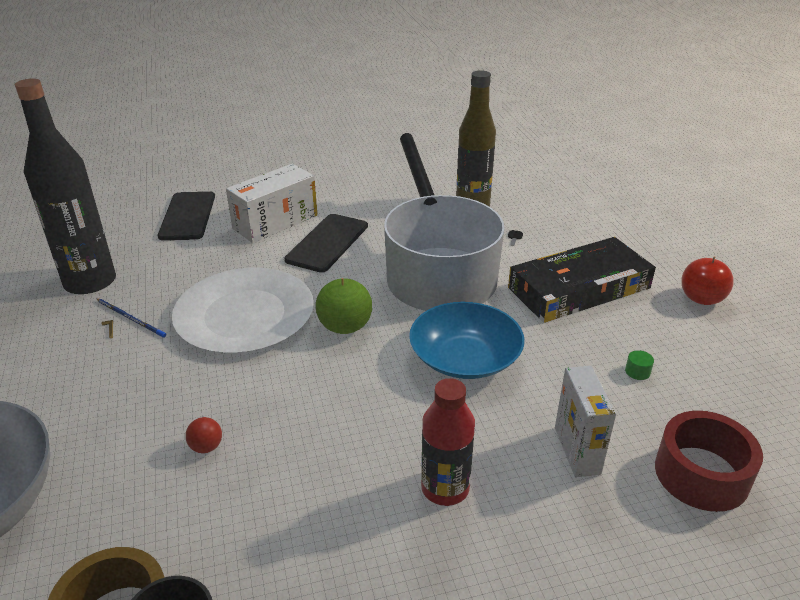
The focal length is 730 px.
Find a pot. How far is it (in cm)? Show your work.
Pixel: (441, 236)
Edges: (386, 218), (503, 232)
Span in pixels = √((503 - 386)² + (232 - 218)²) = 118 px
Real span ≈ 17.1 cm
Depth = focal length × real span / span in pixels = 730 × 17.1 / 118 = 105.8 cm
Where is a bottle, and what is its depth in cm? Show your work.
Pixel: (447, 445)
Edges: (422, 441), (473, 442)
Span in pixels = √((473 - 422)² + (442 - 441)²) = 51 px
Real span ≈ 5.0 cm
Depth = focal length × real span / span in pixels = 730 × 5.0 / 51 = 71.6 cm
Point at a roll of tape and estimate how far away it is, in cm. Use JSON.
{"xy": [718, 442], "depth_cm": 81.0}
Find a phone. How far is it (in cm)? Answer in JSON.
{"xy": [187, 216], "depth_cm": 122.9}
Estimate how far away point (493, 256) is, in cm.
100.7
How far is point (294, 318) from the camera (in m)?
1.001
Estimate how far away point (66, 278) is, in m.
1.053
